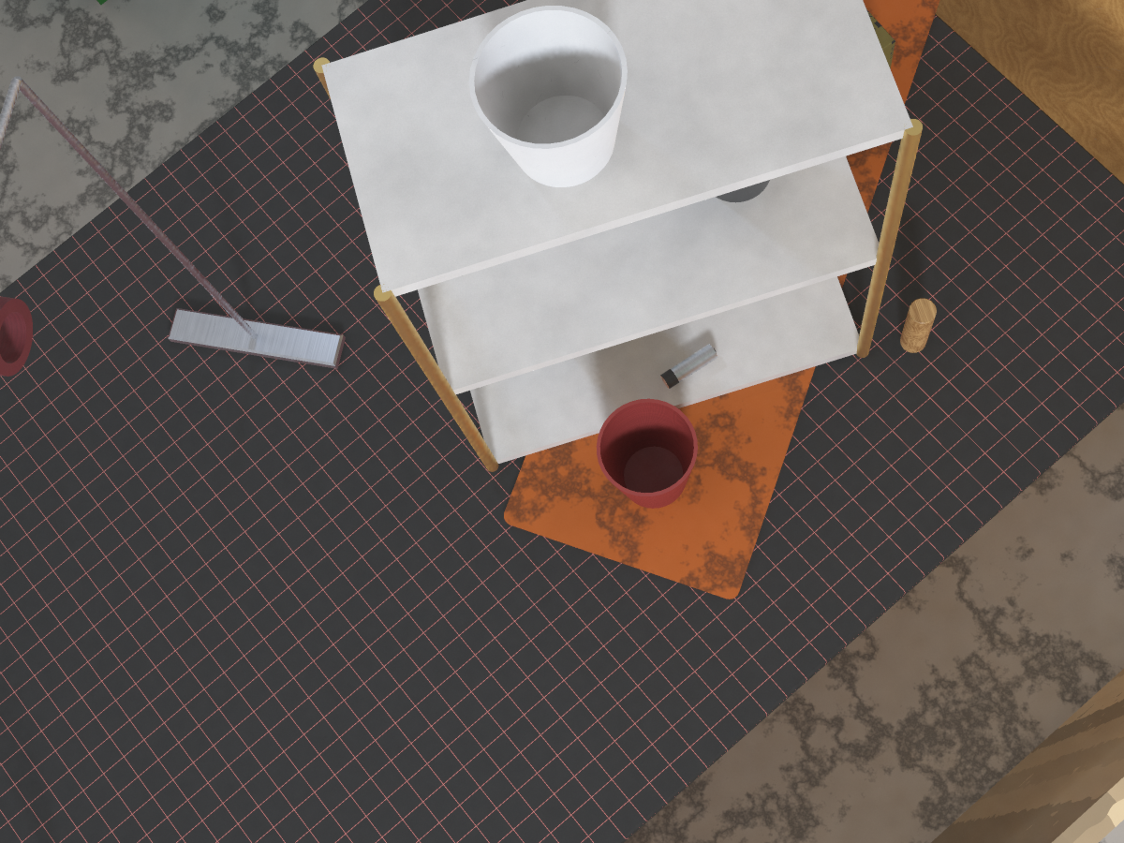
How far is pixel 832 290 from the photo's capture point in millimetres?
1319

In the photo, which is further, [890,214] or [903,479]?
[903,479]

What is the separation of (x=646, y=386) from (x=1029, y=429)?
1.060 ft

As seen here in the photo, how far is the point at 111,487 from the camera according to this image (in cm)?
136.0

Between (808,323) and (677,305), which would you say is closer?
(677,305)

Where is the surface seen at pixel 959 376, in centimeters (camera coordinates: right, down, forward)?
(33.8, -3.9, 129.9)

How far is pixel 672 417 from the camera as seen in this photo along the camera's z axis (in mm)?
1232

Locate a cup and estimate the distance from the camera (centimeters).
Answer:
(647, 451), 130.5 centimeters

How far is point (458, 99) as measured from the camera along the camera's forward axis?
0.953m

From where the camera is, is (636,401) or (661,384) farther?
(661,384)

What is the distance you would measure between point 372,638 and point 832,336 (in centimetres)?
46.9

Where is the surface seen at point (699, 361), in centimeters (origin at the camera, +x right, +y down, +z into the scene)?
(11.7, -5.1, 130.0)

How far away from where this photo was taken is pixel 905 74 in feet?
4.525

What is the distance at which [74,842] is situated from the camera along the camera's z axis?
1275mm

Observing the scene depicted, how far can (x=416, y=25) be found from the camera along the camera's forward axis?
1455 millimetres

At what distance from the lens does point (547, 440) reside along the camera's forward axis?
1311mm

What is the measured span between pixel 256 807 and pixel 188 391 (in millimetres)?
374

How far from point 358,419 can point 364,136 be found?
0.438 metres
